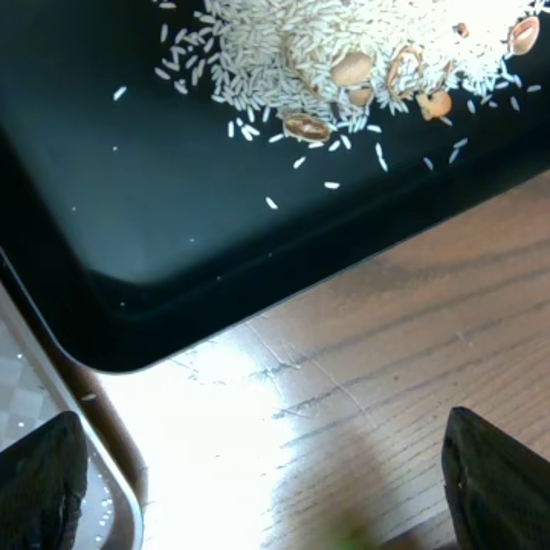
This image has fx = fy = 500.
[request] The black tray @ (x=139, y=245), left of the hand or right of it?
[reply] The answer is left.
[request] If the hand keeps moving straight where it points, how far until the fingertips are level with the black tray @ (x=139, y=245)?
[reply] 5.1 in in the pointing direction.
